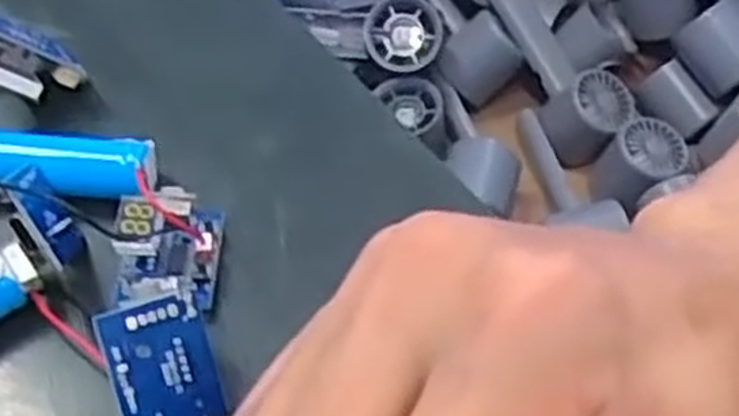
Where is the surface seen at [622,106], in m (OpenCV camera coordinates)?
(0.188, -0.075, 0.756)

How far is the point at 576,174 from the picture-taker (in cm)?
78.2

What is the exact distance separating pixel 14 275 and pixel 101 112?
59 mm

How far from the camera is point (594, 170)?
30.04 inches

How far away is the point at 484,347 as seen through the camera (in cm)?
13.8

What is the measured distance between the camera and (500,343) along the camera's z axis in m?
0.14

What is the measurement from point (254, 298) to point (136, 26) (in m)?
0.09

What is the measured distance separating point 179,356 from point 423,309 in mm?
81

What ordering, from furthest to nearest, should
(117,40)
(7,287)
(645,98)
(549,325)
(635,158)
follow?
(645,98) > (635,158) > (117,40) > (7,287) > (549,325)

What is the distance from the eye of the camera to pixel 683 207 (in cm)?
21.7

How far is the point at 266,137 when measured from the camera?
0.864ft

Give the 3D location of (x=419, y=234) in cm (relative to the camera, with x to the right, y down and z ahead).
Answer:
(0.8, 0.4, 16.1)

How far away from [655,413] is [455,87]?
2.152 feet

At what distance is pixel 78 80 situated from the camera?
267 millimetres

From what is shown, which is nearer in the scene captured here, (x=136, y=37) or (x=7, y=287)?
(x=7, y=287)

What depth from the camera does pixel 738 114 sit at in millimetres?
716

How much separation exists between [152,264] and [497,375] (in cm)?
12.1

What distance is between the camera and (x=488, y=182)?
0.75 m

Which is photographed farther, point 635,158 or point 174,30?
point 635,158

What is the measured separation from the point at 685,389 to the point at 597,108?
2.025 ft

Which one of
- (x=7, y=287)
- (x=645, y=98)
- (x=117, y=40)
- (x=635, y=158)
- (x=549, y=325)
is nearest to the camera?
(x=549, y=325)

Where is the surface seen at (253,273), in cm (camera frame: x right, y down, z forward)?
(-2.7, 1.6, 24.3)

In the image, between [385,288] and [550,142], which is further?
[550,142]
